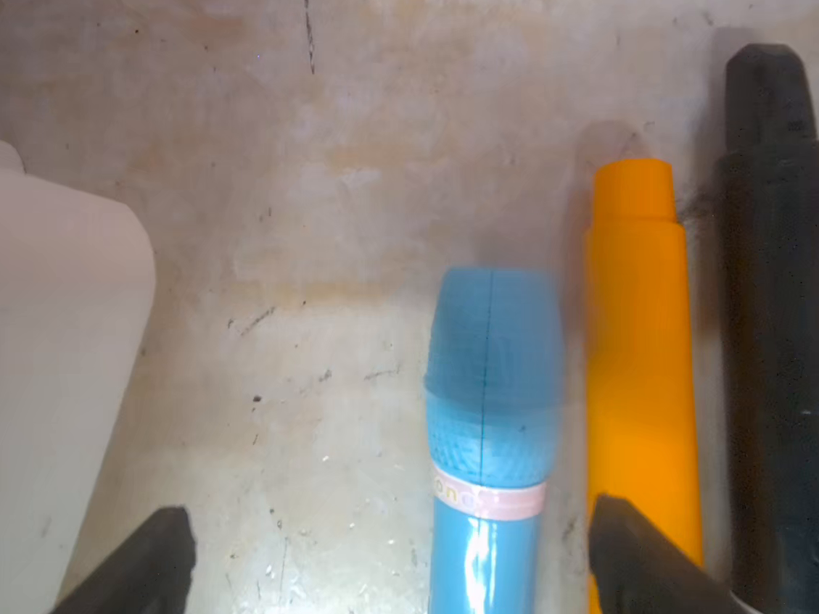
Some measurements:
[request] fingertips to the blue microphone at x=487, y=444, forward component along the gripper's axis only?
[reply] Approx. 0.047 meters.
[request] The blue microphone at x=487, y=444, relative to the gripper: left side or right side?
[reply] Right.
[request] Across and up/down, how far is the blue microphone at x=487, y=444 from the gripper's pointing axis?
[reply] Right 0.030 meters, then down 0.021 meters.
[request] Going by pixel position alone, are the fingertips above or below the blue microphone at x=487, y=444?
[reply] Below.
